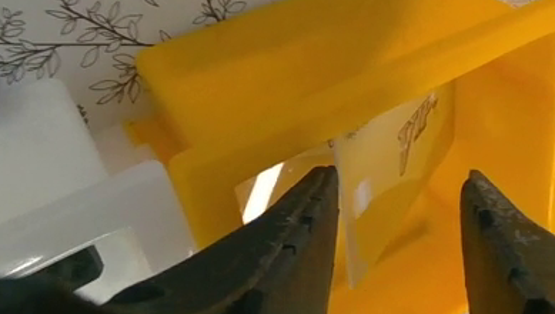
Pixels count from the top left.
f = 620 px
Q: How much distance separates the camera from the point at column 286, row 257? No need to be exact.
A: 9 centimetres
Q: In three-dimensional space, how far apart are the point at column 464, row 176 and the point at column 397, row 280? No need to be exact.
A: 7 centimetres
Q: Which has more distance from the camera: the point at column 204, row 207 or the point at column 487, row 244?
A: the point at column 204, row 207
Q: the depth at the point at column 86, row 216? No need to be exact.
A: 13 centimetres
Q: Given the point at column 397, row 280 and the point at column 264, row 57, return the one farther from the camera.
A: the point at column 397, row 280
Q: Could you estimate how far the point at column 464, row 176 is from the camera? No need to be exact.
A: 24 centimetres
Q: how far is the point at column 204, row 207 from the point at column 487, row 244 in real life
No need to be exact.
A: 6 centimetres
